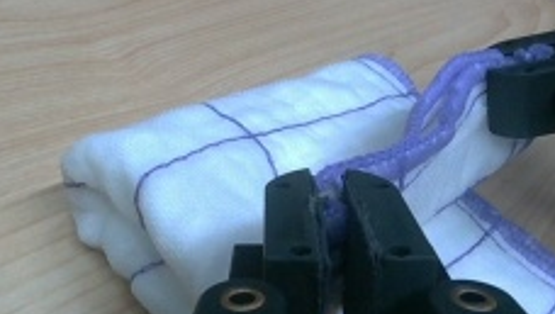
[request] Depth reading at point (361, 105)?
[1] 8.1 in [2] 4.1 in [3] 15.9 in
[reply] 1
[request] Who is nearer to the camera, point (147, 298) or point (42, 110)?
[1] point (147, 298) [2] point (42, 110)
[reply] 1
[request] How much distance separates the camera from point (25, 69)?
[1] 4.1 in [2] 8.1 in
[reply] 2
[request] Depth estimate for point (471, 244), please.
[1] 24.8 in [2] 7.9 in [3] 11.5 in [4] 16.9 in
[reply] 2
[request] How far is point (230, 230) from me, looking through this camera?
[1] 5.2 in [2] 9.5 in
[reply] 1
